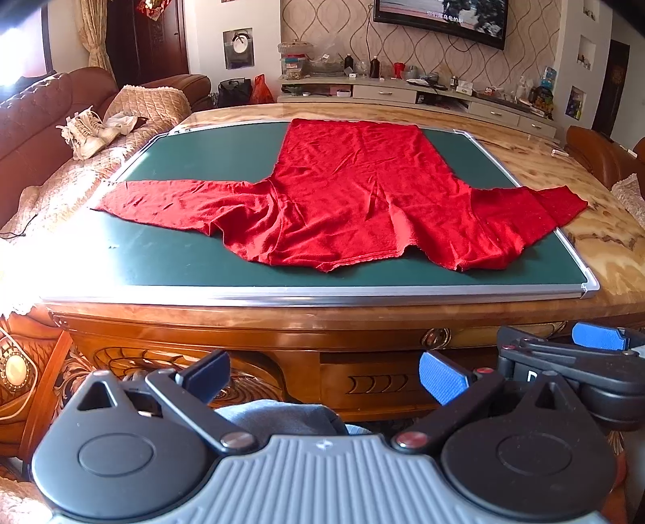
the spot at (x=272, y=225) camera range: 38 cm
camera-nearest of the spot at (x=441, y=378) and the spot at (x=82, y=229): the spot at (x=441, y=378)
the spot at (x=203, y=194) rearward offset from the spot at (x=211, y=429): 37 cm
